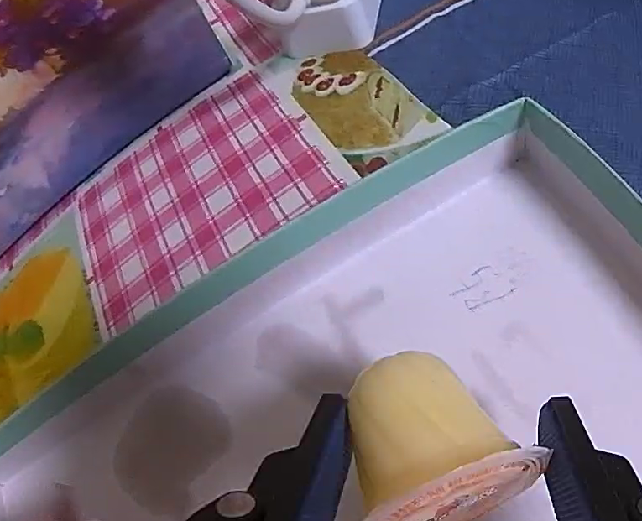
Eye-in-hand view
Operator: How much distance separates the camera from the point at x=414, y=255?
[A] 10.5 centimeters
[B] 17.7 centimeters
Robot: [B]
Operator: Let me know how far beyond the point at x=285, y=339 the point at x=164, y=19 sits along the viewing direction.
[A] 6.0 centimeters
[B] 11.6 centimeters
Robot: [A]
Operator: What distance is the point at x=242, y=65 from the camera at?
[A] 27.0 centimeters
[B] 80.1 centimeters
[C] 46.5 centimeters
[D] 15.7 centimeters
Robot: [A]
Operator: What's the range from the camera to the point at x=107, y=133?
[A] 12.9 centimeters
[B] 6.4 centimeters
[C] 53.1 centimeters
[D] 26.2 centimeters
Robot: [D]
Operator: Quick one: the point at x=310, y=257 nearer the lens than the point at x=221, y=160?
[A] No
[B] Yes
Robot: [B]
